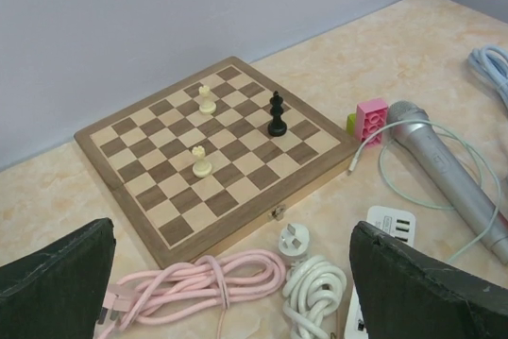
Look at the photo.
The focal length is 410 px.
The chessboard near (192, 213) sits 326 mm from the gripper's fingertips.
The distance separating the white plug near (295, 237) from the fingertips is 271 mm.
